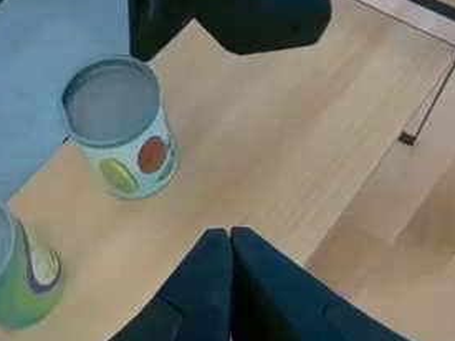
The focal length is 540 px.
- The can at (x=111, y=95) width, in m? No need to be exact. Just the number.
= 0.06
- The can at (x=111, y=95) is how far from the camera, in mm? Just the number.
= 332
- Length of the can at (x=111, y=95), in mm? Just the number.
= 95
